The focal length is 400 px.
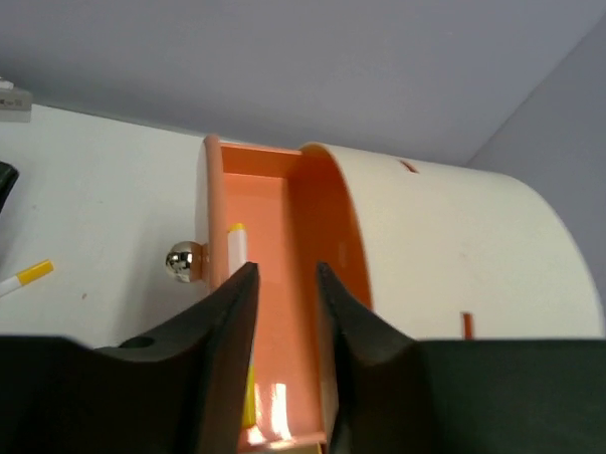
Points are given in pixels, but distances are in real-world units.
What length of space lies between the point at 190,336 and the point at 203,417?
0.053 feet

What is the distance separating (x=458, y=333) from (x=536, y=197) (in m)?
0.138

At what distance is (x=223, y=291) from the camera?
11.3 centimetres

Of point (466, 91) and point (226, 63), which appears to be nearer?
point (226, 63)

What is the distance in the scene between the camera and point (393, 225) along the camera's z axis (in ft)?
0.690

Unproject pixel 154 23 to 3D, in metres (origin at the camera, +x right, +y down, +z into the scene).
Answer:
(-0.181, -0.248, 0.476)

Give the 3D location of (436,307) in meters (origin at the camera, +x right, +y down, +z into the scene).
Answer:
(0.067, 0.041, 0.198)

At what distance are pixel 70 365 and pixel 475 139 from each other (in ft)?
2.303

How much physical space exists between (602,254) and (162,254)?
48.9 cm

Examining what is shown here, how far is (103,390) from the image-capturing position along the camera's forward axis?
0.042 m

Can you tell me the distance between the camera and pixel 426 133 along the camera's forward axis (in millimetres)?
634

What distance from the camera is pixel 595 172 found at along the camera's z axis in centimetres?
45.5

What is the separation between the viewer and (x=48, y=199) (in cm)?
43.1

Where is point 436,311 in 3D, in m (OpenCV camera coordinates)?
(0.067, 0.043, 0.197)

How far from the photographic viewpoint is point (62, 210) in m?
0.429

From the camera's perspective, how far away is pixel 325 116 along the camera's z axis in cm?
59.8

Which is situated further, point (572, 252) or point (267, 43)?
point (267, 43)

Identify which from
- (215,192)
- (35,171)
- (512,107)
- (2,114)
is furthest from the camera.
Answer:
(512,107)

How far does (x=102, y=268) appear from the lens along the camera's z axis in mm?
406

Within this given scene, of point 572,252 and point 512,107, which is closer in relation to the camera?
point 572,252

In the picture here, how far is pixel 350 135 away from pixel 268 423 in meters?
0.504

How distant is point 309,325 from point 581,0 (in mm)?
525

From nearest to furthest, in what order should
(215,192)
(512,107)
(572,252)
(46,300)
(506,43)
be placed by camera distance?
(215,192), (572,252), (46,300), (506,43), (512,107)
